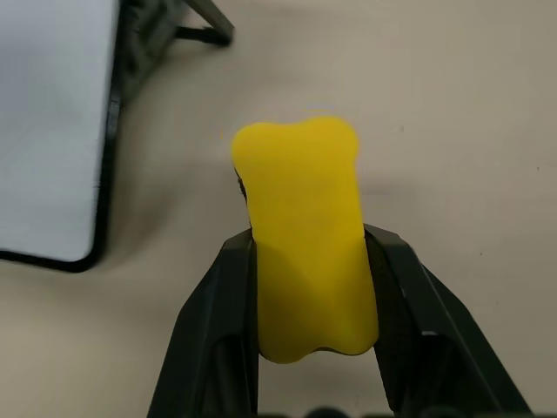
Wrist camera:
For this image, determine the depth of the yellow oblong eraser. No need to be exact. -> 9 cm
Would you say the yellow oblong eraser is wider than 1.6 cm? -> yes
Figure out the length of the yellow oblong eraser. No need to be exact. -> 6 cm
